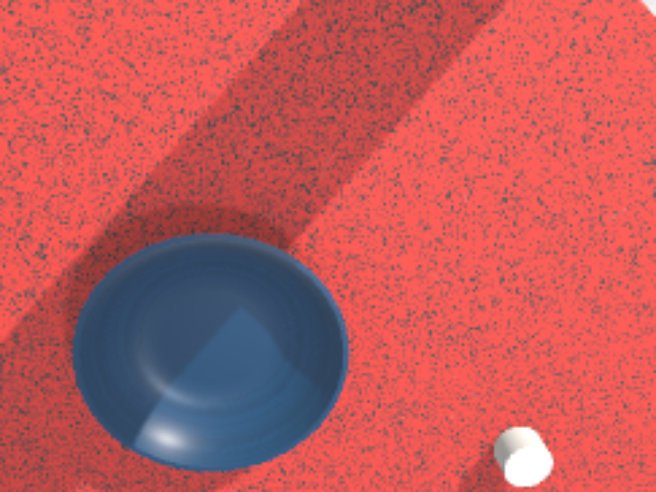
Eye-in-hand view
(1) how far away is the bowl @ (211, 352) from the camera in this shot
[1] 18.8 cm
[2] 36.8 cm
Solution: 2
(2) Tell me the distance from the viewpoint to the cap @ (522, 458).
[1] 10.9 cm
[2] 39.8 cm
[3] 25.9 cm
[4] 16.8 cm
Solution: 2
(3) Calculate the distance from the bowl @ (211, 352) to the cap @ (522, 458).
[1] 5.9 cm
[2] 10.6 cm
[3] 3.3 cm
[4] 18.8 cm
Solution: 4
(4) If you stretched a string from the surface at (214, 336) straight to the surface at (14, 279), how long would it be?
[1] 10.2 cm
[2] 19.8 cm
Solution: 1
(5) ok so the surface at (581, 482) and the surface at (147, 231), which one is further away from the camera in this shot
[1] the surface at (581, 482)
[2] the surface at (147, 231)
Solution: 1
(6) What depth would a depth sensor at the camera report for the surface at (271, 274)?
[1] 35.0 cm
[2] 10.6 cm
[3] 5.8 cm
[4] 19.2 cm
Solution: 1
